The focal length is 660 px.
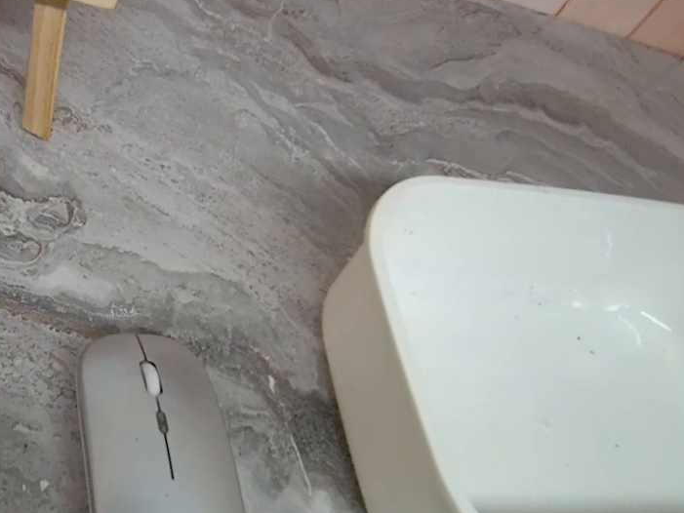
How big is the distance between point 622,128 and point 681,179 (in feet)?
0.154

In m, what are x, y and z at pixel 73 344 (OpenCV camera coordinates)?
(-0.109, 0.035, 0.256)

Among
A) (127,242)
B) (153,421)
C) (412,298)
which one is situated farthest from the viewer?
(412,298)

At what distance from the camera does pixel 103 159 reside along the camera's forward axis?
314mm

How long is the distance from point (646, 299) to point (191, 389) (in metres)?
0.259

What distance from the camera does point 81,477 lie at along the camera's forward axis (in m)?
0.231

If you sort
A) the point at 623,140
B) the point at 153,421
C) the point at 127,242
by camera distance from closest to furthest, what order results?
1. the point at 153,421
2. the point at 127,242
3. the point at 623,140

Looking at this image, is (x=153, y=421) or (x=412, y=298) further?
(x=412, y=298)

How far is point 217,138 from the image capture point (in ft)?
1.180

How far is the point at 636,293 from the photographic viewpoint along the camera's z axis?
0.410m

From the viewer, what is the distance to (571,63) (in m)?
0.571

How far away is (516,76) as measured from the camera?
53.0cm

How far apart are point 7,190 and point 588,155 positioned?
0.382m

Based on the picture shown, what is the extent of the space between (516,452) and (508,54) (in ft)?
0.983

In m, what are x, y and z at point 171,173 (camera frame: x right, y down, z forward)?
(-0.086, -0.040, 0.331)

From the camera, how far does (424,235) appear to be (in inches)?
12.74

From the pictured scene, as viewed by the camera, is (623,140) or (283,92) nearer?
(283,92)

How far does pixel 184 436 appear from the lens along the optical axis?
236 mm

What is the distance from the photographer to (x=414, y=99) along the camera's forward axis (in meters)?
0.461

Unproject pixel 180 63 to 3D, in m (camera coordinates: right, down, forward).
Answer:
(-0.093, -0.106, 0.377)

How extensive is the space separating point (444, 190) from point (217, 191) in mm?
107

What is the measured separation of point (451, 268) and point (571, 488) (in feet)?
0.329

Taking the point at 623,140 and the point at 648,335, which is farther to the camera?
the point at 623,140
